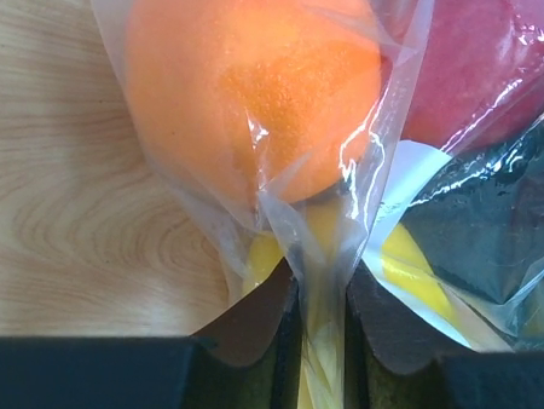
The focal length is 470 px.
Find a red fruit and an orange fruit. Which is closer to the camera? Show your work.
Red fruit: at (503, 22), depth ≈ 15.4 cm
Orange fruit: at (253, 57), depth ≈ 11.8 cm
Depths: 11.8 < 15.4
Closer: orange fruit
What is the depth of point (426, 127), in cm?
14.9
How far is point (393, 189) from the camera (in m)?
0.140
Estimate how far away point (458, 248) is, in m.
0.182
